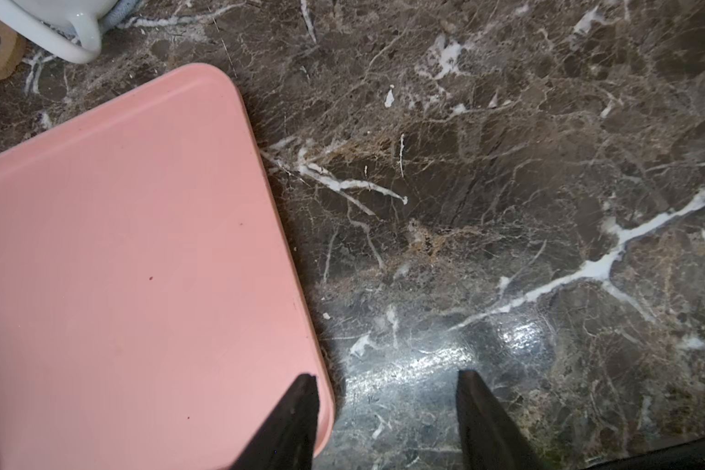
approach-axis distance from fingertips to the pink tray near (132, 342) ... 106 mm
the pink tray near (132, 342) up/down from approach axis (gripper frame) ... down 98 mm
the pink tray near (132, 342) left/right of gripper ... left
